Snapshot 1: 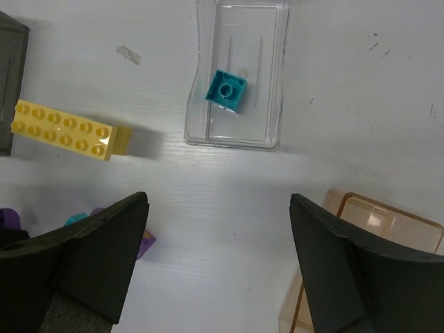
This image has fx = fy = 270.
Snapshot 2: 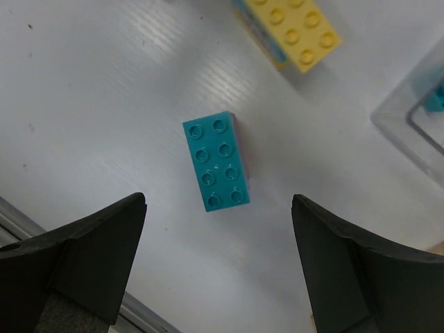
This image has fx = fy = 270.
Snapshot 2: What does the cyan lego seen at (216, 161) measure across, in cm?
3.1 cm
